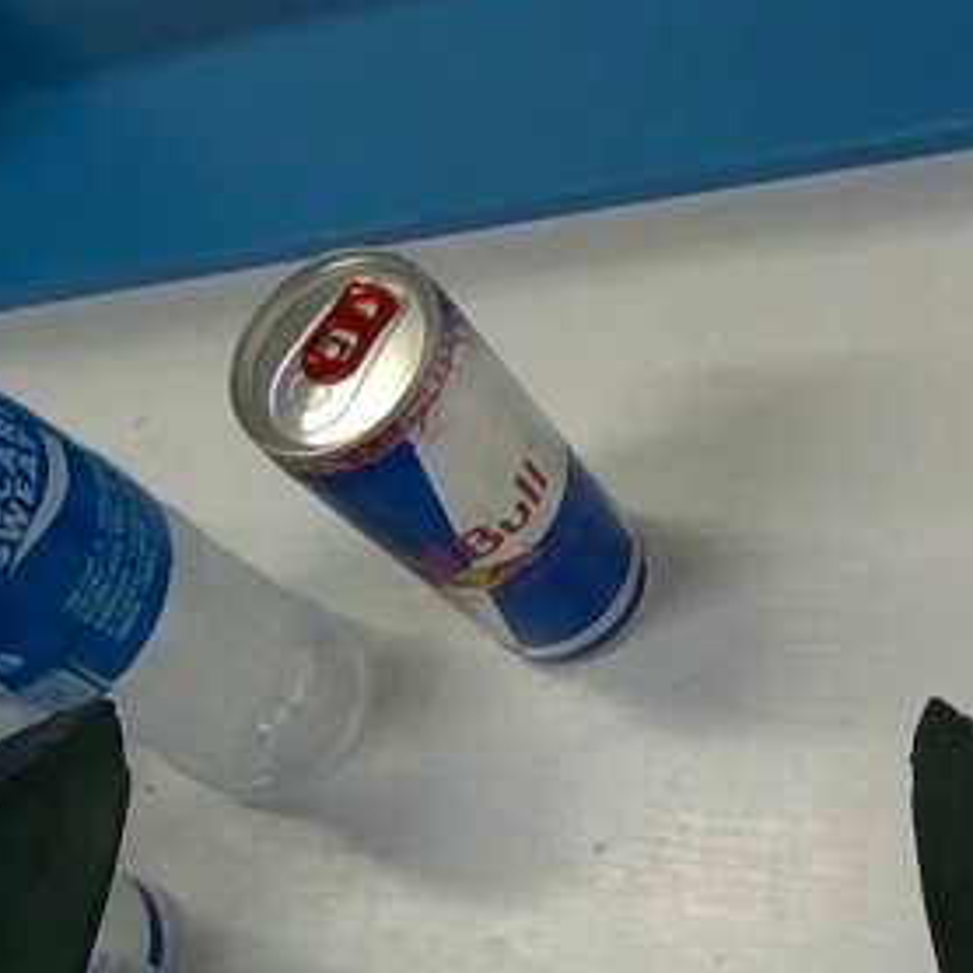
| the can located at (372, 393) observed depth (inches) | 11.3 |
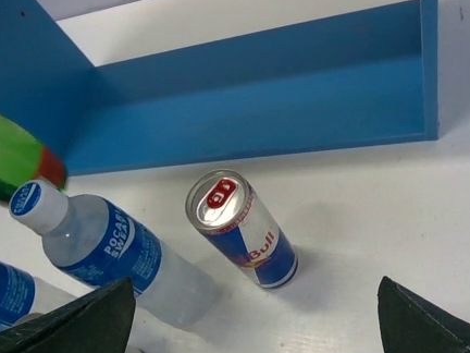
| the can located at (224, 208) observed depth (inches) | 12.2 |
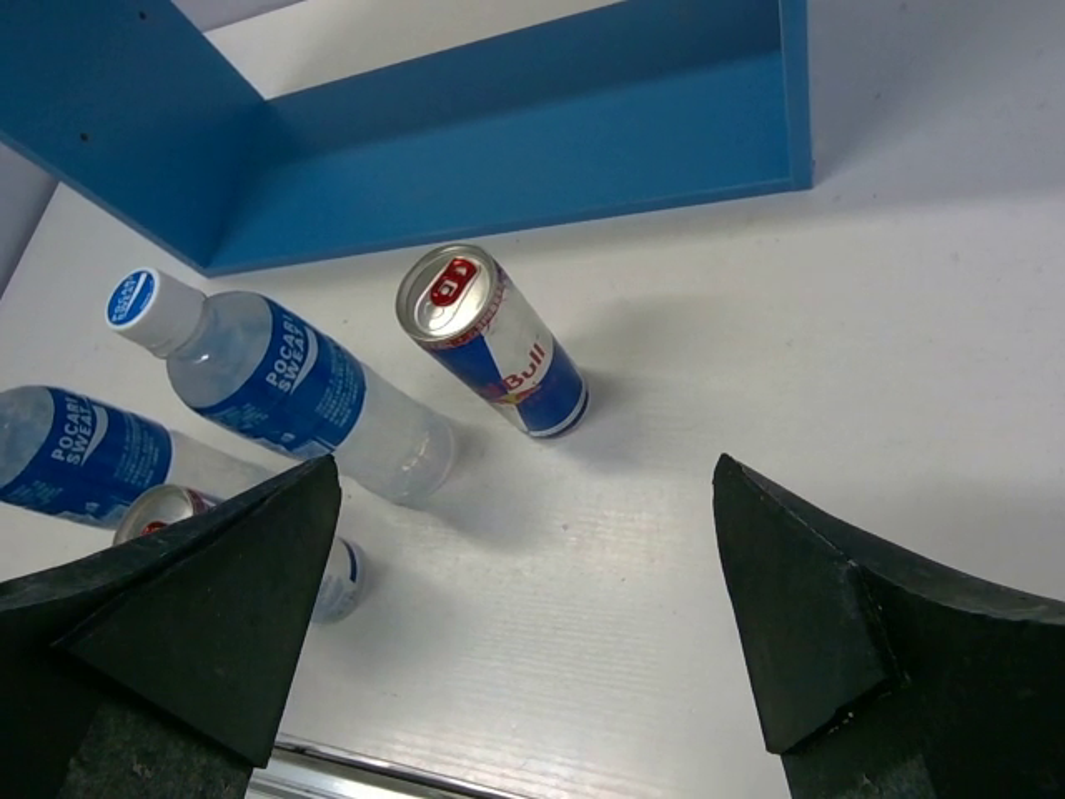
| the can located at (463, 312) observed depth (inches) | 11.3 |
